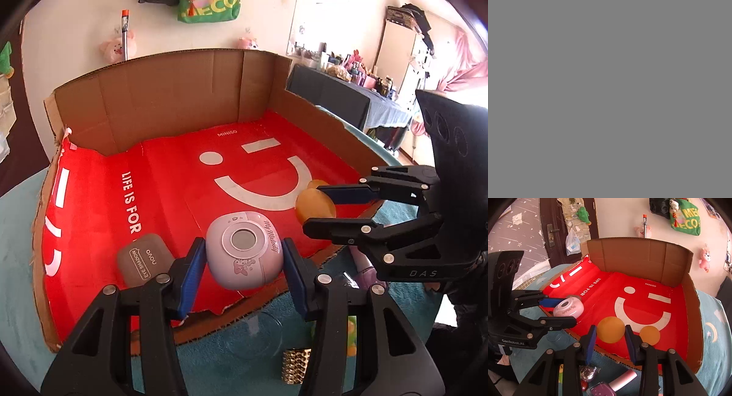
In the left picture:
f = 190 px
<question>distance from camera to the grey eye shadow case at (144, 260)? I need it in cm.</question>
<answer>12.8</answer>
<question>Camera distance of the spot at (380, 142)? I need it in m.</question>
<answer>1.593</answer>
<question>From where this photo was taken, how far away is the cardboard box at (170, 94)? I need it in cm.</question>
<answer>22.7</answer>
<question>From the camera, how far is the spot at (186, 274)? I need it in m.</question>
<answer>0.080</answer>
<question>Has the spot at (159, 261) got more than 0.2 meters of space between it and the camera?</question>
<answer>no</answer>
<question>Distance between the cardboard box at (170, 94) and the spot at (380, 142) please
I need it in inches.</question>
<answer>85.1</answer>
